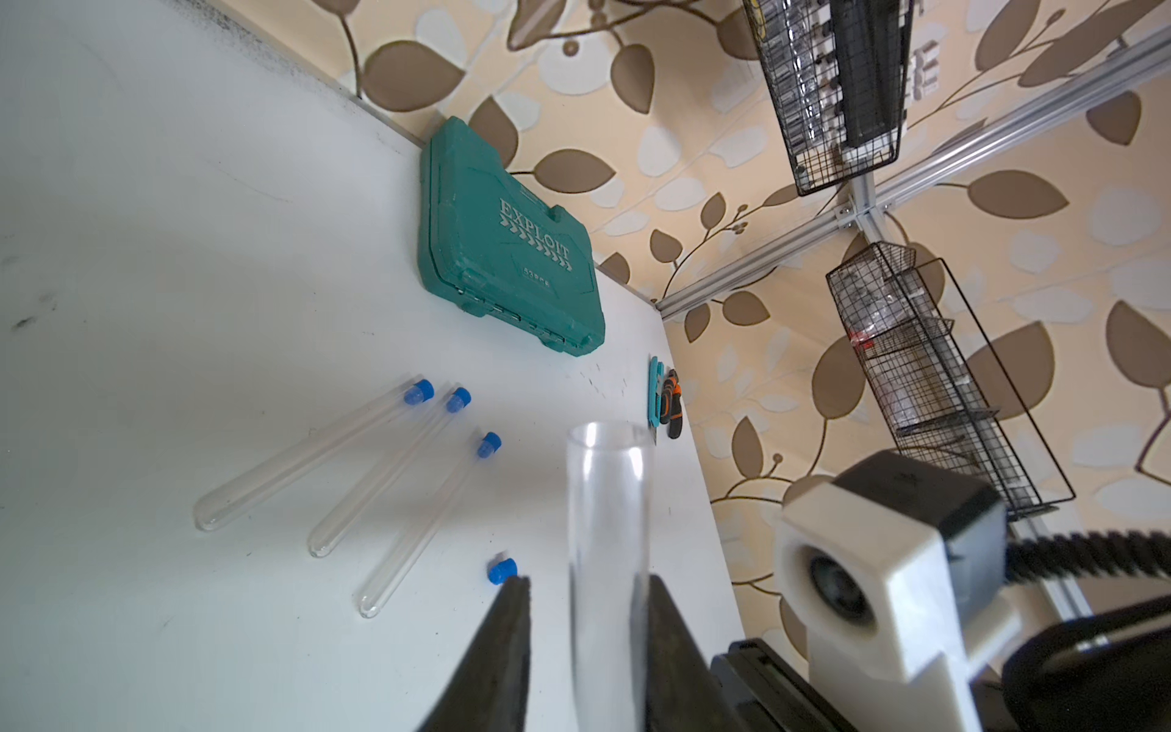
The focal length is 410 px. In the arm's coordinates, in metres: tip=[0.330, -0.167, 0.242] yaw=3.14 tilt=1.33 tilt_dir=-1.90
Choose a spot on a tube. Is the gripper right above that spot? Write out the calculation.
Tube: at (290, 463)
Where the gripper would land: (225, 669)
Offset right in the image ≈ -0.014 m (as if seen from straight overhead; perspective puts the point's pixel right of the landing spot)
Offset up in the image ≈ 0.096 m
Image right, in the arm's axes = (cos(yaw), sin(yaw)) = (cos(3.14), sin(3.14)) = (-1.000, 0.002)
Image up, in the arm's axes = (-sin(yaw), cos(yaw)) = (-0.002, -1.000)
Move = offset right × image right + offset up × image up = -0.014 × (-1.000, 0.002) + 0.096 × (-0.002, -1.000) = (0.014, -0.096) m
Target = tip + move = (0.330, -0.167) + (0.014, -0.096) = (0.344, -0.263) m
Distance to move = √(0.014² + (-0.096)²) = 0.097 m
Lined up (within 0.02 m)? 0.097 ≥ 0.02, so no
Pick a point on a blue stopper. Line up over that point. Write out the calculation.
Blue stopper: at (490, 443)
Where the gripper would land: (225, 669)
Offset right in the image ≈ 0.121 m
Offset up in the image ≈ 0.164 m
Image right, in the arm's axes = (cos(yaw), sin(yaw)) = (cos(3.14), sin(3.14)) = (-1.000, 0.002)
Image up, in the arm's axes = (-sin(yaw), cos(yaw)) = (-0.002, -1.000)
Move = offset right × image right + offset up × image up = 0.121 × (-1.000, 0.002) + 0.164 × (-0.002, -1.000) = (-0.121, -0.164) m
Target = tip + move = (0.330, -0.167) + (-0.121, -0.164) = (0.209, -0.331) m
Distance to move = √((-0.121)² + (-0.164)²) = 0.204 m
Already lined up (within 0.02 m)? 0.204 ≥ 0.02, so no
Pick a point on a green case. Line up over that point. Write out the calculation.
Green case: at (506, 255)
Where the gripper would land: (225, 669)
Offset right in the image ≈ 0.066 m
Offset up in the image ≈ 0.324 m
Image right, in the arm's axes = (cos(yaw), sin(yaw)) = (cos(3.14), sin(3.14)) = (-1.000, 0.002)
Image up, in the arm's axes = (-sin(yaw), cos(yaw)) = (-0.002, -1.000)
Move = offset right × image right + offset up × image up = 0.066 × (-1.000, 0.002) + 0.324 × (-0.002, -1.000) = (-0.067, -0.324) m
Target = tip + move = (0.330, -0.167) + (-0.067, -0.324) = (0.263, -0.491) m
Distance to move = √((-0.067)² + (-0.324)²) = 0.331 m
Already lined up (within 0.02 m)? 0.331 ≥ 0.02, so no
